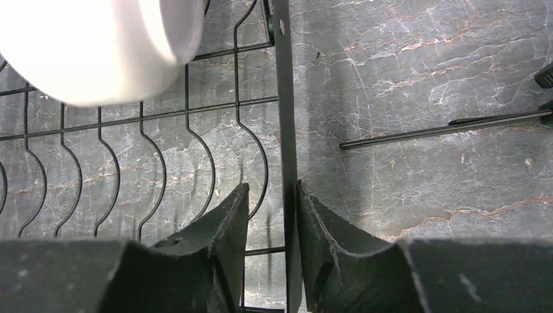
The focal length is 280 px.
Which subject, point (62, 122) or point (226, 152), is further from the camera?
point (62, 122)

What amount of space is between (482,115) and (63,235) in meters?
0.314

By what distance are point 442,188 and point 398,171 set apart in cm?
2.7

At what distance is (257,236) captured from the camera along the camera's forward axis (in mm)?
189

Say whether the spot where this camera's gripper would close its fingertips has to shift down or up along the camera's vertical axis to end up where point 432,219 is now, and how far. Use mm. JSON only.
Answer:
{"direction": "down", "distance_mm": 20}

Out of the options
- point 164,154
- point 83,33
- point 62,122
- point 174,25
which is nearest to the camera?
point 83,33

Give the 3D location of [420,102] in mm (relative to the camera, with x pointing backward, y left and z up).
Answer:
(-175, -91, 34)

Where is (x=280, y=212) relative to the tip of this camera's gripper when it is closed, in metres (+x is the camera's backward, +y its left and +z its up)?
(-0.038, -0.005, -0.020)

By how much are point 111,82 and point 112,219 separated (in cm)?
13.3

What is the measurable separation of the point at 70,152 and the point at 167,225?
111 millimetres

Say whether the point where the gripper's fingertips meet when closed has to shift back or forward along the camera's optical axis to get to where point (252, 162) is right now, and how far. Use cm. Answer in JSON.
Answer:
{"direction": "forward", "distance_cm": 4.6}

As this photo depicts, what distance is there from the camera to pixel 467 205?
16.2 centimetres

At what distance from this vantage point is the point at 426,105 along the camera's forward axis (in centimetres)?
17.4

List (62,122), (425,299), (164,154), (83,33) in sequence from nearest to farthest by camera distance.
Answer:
(425,299)
(83,33)
(164,154)
(62,122)

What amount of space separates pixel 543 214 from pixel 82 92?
0.801 feet

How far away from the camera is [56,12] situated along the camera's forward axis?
4.04 inches

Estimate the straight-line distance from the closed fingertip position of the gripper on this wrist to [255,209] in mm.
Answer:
47

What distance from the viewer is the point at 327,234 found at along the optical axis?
8.0 cm

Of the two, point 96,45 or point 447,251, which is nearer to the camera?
point 447,251

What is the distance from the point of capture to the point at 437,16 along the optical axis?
0.179 m

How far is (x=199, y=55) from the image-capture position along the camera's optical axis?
21.6 centimetres

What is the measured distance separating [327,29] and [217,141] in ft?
0.361

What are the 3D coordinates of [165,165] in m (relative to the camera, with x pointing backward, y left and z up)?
(-0.212, 0.082, -0.006)

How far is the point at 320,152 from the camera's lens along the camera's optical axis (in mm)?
186

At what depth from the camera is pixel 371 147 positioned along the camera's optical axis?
0.179 metres

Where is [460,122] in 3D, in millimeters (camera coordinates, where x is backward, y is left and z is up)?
(-166, -110, 21)

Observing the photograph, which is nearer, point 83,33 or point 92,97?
point 83,33
